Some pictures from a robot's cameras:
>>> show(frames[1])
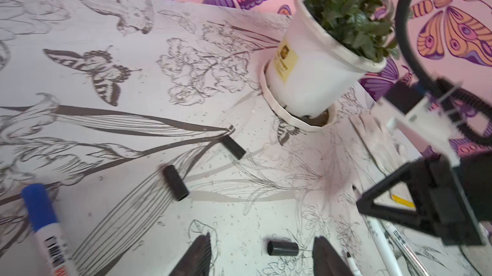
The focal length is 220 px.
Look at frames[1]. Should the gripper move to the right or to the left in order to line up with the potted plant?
right
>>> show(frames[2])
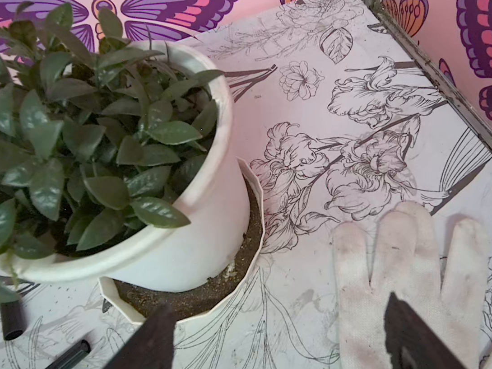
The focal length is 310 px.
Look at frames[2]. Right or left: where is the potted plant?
left
